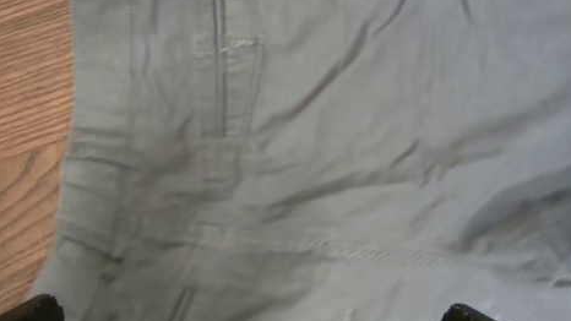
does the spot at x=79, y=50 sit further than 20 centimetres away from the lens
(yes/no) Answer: Yes.
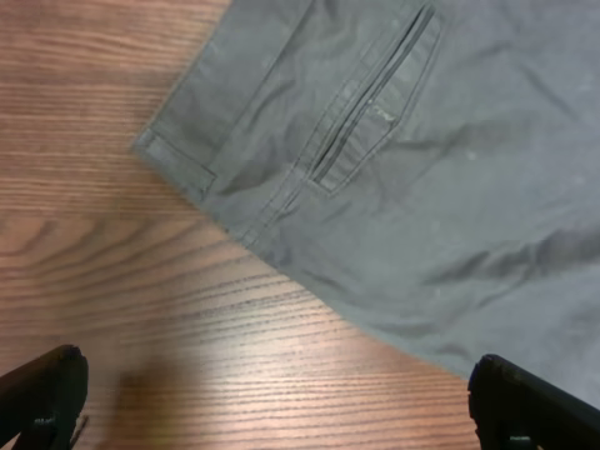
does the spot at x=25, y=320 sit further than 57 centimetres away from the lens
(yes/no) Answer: No.
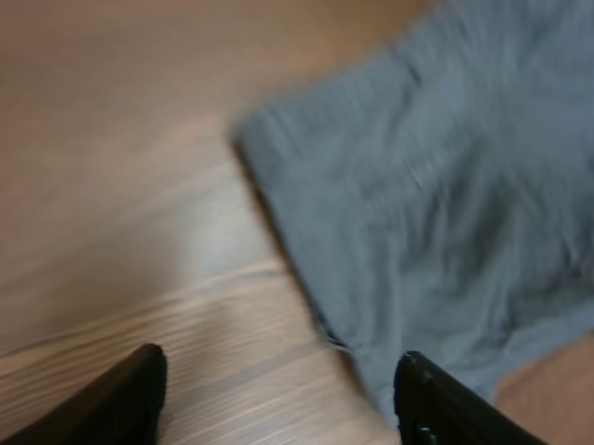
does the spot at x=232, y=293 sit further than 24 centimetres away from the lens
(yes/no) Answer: Yes.
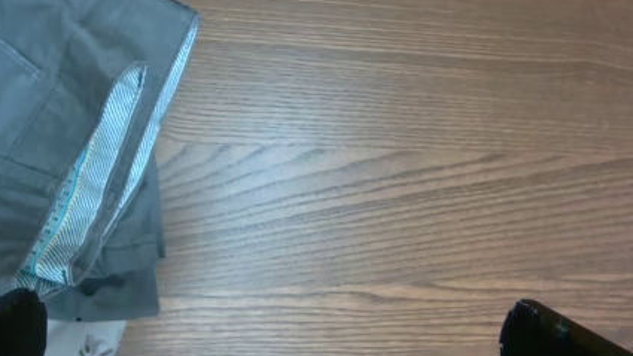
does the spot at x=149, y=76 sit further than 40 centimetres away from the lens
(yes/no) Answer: No.
